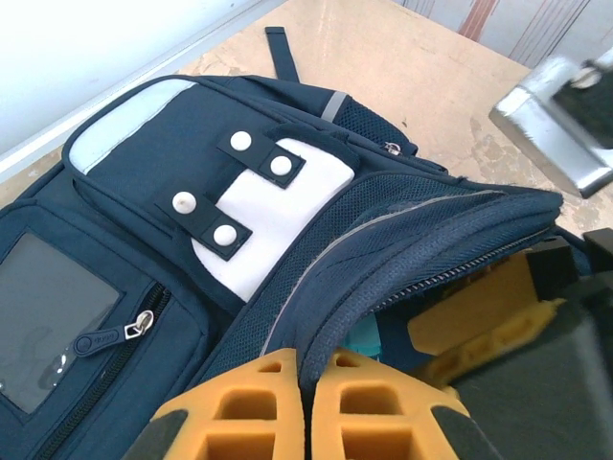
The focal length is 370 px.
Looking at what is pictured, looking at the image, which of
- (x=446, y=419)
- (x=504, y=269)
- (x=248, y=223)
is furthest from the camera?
(x=248, y=223)

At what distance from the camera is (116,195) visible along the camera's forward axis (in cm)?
23.2

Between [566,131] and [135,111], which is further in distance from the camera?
[135,111]

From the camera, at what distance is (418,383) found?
0.229ft

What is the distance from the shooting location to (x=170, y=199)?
23.8 cm

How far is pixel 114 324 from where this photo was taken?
206 millimetres

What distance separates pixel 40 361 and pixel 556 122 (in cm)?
25.1

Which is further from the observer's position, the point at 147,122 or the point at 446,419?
the point at 147,122

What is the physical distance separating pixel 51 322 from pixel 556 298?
0.773ft

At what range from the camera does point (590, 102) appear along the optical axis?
0.349 feet

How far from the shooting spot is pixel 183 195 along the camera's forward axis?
238 millimetres

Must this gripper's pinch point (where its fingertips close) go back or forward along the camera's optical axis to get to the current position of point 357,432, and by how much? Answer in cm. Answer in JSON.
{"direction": "back", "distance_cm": 3.5}

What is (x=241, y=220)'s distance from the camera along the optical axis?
236mm

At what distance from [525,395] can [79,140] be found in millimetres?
288

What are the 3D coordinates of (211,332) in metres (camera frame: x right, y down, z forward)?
(-0.052, 0.059, 0.212)

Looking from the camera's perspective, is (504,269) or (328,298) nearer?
(328,298)

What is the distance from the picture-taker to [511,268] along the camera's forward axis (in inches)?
6.54

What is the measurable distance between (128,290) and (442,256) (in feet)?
0.625

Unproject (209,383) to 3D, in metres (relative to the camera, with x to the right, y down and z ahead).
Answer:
(-0.018, 0.030, 0.072)

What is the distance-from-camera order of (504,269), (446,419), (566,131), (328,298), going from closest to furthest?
(446,419)
(328,298)
(566,131)
(504,269)

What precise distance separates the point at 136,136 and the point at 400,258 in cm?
24.4

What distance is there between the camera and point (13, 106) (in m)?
0.356

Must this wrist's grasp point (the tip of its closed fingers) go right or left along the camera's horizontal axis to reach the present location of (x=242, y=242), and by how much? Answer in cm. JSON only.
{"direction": "left", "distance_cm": 3.7}

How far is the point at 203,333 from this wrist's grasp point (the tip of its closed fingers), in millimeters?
130

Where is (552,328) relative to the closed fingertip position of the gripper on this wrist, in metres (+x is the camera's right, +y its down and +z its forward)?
(0.065, -0.008, 0.003)

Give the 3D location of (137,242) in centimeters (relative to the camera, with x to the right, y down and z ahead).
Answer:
(-10.3, 1.0, 23.3)

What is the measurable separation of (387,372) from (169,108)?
0.266 metres
